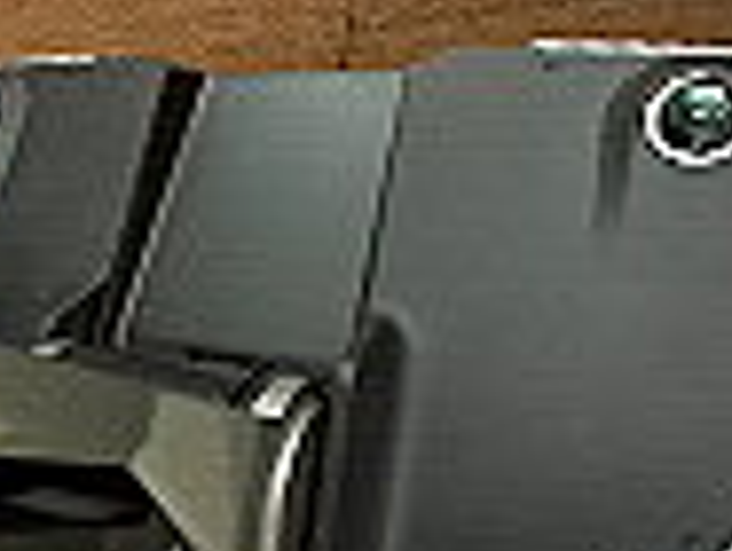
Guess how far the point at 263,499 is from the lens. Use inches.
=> 13.5 in
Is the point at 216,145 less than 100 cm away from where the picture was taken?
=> yes
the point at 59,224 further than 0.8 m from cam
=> no
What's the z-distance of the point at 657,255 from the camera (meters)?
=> 0.426 m
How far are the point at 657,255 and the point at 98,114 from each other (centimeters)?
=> 41.6 cm
